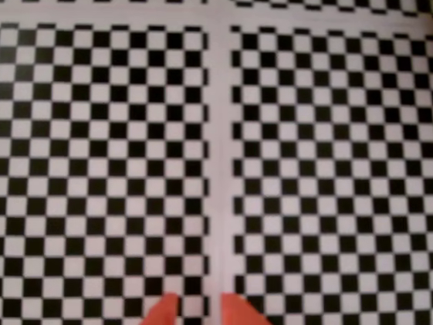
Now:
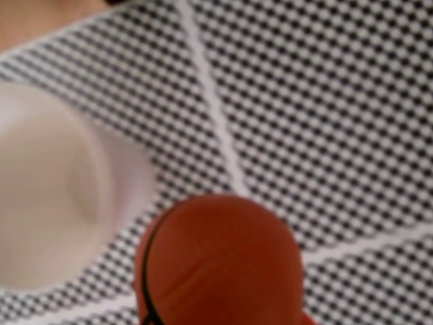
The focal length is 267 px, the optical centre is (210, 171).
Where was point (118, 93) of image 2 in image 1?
out of view
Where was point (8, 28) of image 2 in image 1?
out of view
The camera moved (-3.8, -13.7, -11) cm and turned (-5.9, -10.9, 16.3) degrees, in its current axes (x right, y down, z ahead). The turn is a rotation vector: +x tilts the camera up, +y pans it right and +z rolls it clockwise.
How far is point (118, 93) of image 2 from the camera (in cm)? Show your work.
Match in image 1: out of view, so can't triangulate
Depth ≈ 20.9 cm
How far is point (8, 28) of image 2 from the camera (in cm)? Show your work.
Match in image 1: out of view, so can't triangulate
Depth ≈ 80.5 cm
